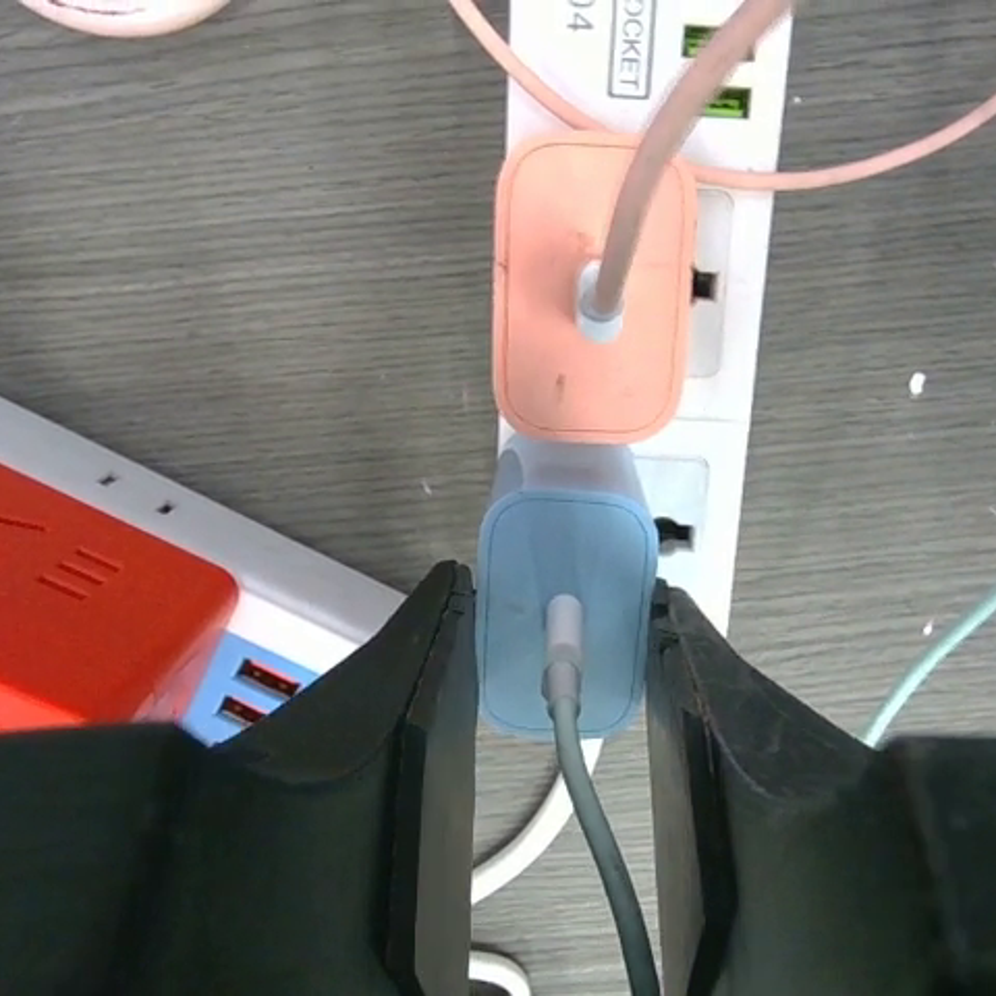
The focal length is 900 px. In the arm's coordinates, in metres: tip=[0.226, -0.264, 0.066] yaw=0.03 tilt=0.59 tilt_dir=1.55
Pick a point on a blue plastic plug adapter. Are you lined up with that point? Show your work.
Blue plastic plug adapter: pixel (567, 530)
Going straight down, the gripper lands at: (570, 610)
Error right in the image ≈ -0.001 m
Error up in the image ≈ 0.018 m
Image right, in the arm's axes = (cos(yaw), sin(yaw)) = (cos(0.03), sin(0.03)) = (1.000, 0.030)
Image up, in the arm's axes = (-sin(yaw), cos(yaw)) = (-0.030, 1.000)
Move = error right × image right + error up × image up = -0.001 × (1.000, 0.030) + 0.018 × (-0.030, 1.000) = (-0.002, 0.018) m
Goal = tip + move = (0.226, -0.264) + (-0.002, 0.018) = (0.224, -0.246) m
Distance to move = √((-0.002)² + 0.018²) = 0.018 m
Lined up (within 0.02 m)? 0.018 < 0.02, so yes
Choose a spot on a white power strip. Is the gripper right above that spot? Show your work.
White power strip: pixel (604, 46)
Going straight down, the gripper lands at: (570, 610)
Error right in the image ≈ 0.007 m
Error up in the image ≈ 0.091 m
Image right, in the arm's axes = (cos(yaw), sin(yaw)) = (cos(0.03), sin(0.03)) = (1.000, 0.030)
Image up, in the arm's axes = (-sin(yaw), cos(yaw)) = (-0.030, 1.000)
Move = error right × image right + error up × image up = 0.007 × (1.000, 0.030) + 0.091 × (-0.030, 1.000) = (0.004, 0.091) m
Goal = tip + move = (0.226, -0.264) + (0.004, 0.091) = (0.230, -0.173) m
Distance to move = √(0.004² + 0.091²) = 0.091 m
Lined up (within 0.02 m)? 0.091 ≥ 0.02, so no
